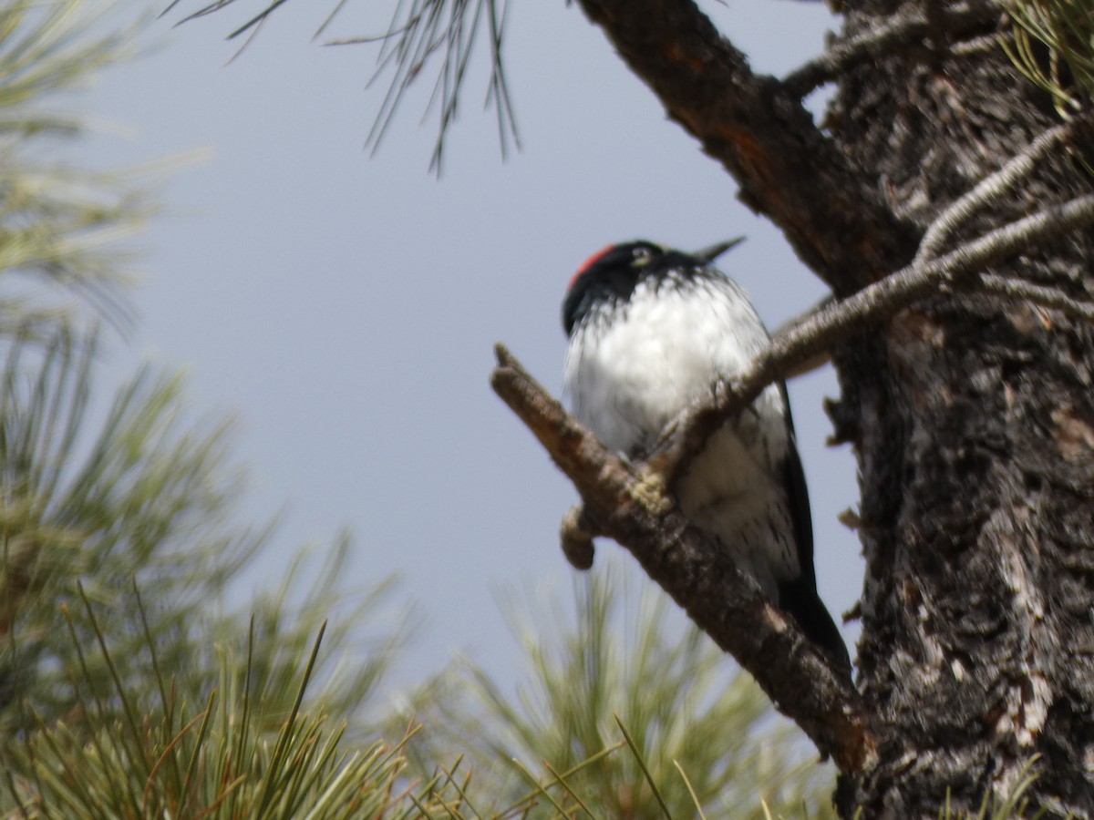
### width of the diagonal branch at (696, 574)? In cm, please. Answer in a sentence.
My estimate is 2.4 centimetres.

### Need the diagonal branch at (696, 574)'s length. In cm, please. Tell me briefly.
Estimated 20.0 centimetres.

